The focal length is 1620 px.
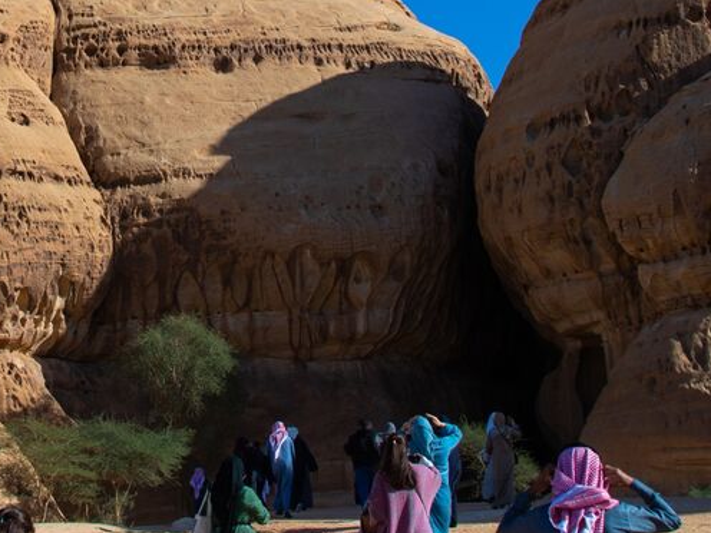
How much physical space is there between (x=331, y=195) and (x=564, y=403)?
5.39m

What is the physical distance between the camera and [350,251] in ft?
90.7

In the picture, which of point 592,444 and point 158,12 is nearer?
point 592,444

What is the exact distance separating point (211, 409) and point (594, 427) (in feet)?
21.3

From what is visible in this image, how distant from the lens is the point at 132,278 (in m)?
27.5

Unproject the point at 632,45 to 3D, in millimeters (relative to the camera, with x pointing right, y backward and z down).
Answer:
(4195, -25704, -3360)

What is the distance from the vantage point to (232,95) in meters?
28.8

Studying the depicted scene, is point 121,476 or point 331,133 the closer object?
point 121,476

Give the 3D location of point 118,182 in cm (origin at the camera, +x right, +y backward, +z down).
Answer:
(-408, -2778, -145)

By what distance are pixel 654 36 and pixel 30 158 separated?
9.97 metres

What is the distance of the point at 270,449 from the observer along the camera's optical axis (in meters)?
21.1

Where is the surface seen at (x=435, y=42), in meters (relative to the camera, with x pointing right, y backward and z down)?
(1.49, -31.78, -4.28)

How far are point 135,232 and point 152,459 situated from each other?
16.6 feet

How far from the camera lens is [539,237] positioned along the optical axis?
26.2 metres

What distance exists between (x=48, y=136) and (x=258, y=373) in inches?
212

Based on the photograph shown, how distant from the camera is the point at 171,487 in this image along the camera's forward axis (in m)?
26.8

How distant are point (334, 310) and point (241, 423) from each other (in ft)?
8.48

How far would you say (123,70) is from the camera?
28787mm

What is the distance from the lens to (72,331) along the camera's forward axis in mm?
26846

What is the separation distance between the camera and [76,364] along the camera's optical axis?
27.2 m
